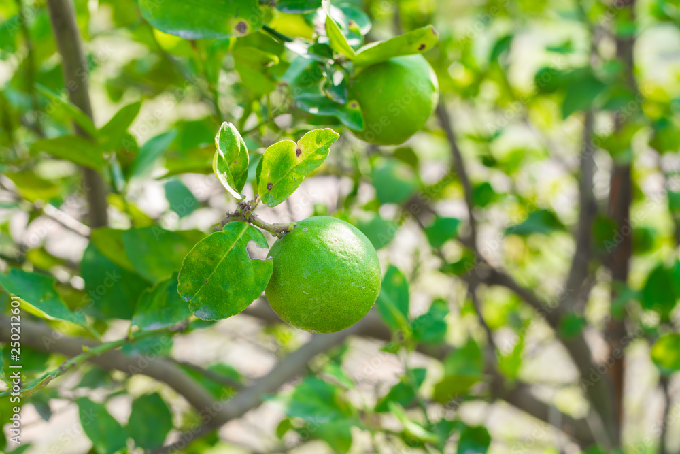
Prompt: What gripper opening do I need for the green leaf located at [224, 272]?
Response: 3.1 centimetres

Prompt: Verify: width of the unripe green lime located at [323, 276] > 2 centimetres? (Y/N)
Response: Y

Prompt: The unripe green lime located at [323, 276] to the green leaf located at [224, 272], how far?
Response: 4.0 centimetres

